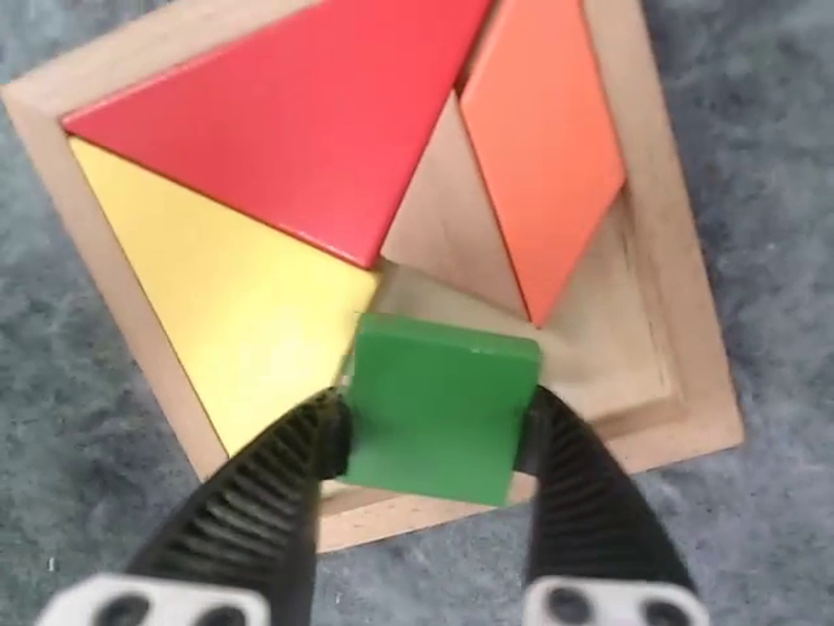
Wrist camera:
> Seen from the camera, does reaching the yellow triangle @ x=258, y=309 from its left put the hand between the green square and the yellow triangle @ x=258, y=309?
No
> If the red triangle @ x=300, y=124 were pushed directly away from the green square, would it move to the left or right in the image?
Left
> If a printed copy of the photo were rotated by 180 degrees once, where would the yellow triangle @ x=258, y=309 be, right or left?
Right
